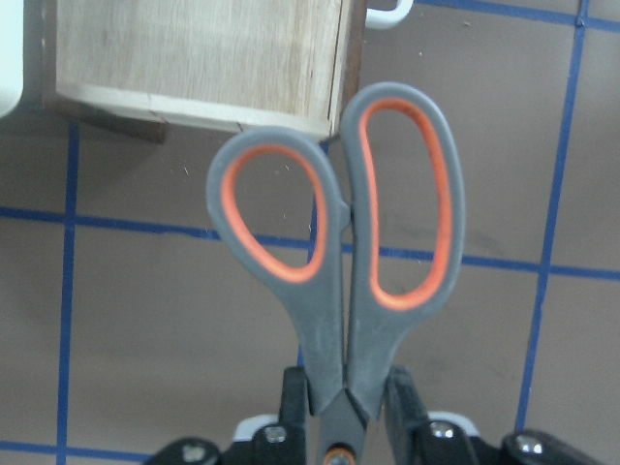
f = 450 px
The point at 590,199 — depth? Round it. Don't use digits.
forty-six centimetres
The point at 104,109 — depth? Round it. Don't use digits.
twenty-eight centimetres
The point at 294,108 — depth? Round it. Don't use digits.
thirty-two centimetres
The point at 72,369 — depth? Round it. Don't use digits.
forty-six centimetres
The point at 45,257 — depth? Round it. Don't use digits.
forty-four centimetres
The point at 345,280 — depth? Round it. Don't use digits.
thirty-three centimetres
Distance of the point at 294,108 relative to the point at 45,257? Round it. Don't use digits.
thirty centimetres
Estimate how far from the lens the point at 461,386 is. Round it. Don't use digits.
forty-seven centimetres
